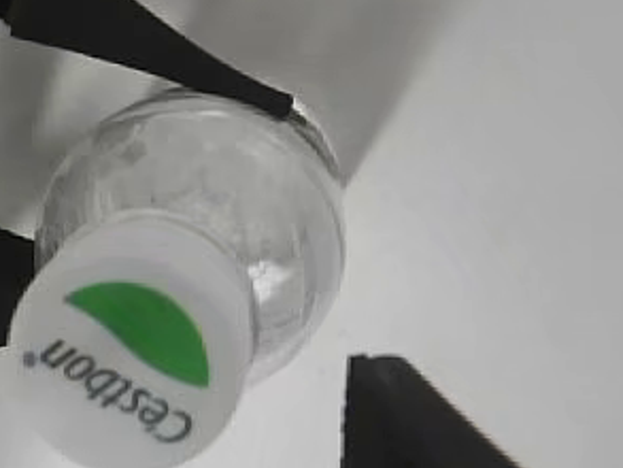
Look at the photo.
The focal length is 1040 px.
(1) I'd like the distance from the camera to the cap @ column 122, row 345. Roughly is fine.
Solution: 5 in.
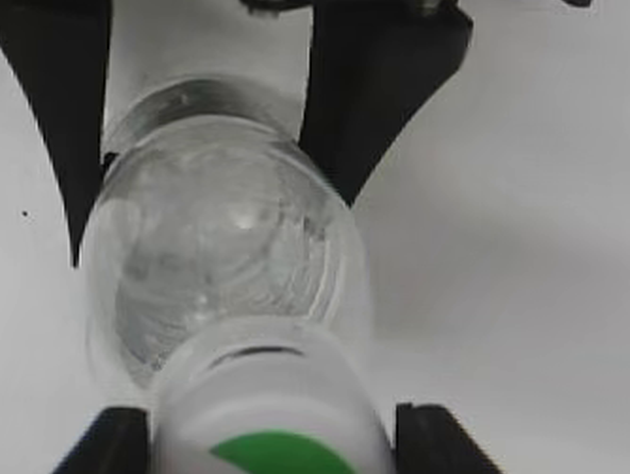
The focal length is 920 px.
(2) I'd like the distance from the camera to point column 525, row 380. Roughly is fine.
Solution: 12 in.
